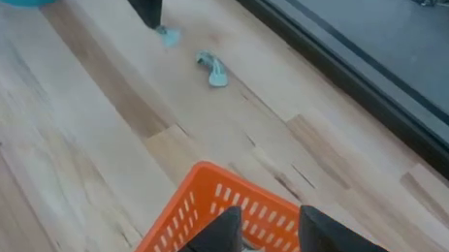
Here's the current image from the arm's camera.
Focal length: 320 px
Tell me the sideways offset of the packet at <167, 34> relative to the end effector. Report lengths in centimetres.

Left: 9.8 cm.

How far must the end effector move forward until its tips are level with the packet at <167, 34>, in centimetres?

About 30.3 cm.

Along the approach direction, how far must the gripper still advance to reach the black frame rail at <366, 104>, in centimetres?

About 25.8 cm.

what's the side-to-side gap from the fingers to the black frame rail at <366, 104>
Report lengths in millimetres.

Right: 129 mm.

